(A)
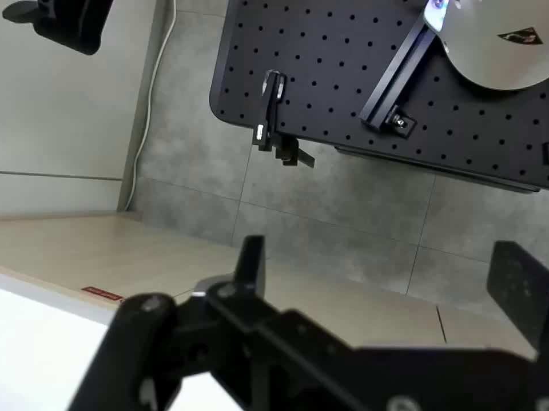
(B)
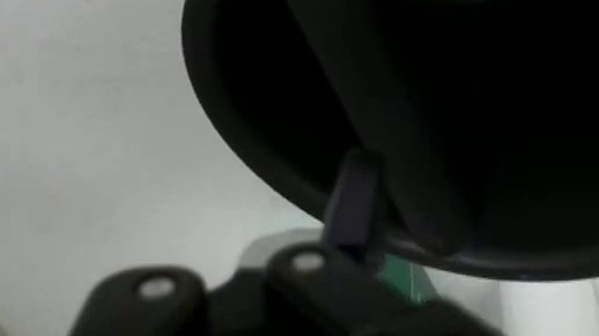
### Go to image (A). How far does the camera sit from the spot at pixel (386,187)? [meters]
I'd say 1.29m.

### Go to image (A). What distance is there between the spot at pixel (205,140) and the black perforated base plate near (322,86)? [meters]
That's roughly 1.00m.

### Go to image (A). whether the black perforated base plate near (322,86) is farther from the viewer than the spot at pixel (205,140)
no

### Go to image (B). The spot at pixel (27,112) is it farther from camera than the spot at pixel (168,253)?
no

